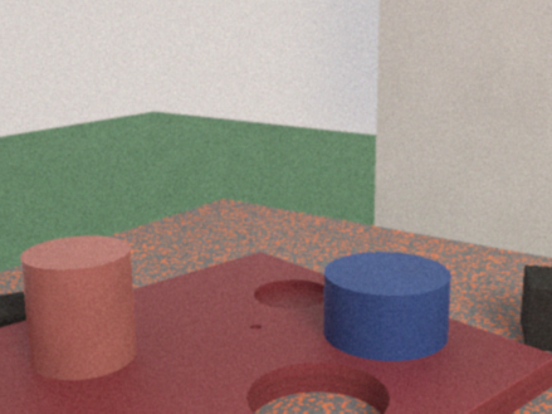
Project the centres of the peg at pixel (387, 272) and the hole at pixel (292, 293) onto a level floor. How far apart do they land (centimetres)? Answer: 6.0
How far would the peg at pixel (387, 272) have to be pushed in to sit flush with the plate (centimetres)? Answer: 2.7
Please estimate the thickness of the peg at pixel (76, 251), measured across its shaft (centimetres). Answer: 4.0
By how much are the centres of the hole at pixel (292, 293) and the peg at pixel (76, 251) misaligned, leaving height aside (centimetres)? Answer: 10.5
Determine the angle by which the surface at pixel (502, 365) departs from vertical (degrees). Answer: 90
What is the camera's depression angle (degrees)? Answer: 15
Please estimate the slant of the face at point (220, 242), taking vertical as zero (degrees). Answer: 90
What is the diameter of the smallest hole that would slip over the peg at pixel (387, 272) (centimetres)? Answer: 5.2
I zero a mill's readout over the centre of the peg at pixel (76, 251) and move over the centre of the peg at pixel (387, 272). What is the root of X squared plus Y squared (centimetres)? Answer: 12.3
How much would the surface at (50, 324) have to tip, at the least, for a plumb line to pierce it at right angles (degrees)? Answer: 90
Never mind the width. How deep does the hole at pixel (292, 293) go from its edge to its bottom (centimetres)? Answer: 0.5
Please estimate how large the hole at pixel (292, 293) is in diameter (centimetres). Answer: 3.7
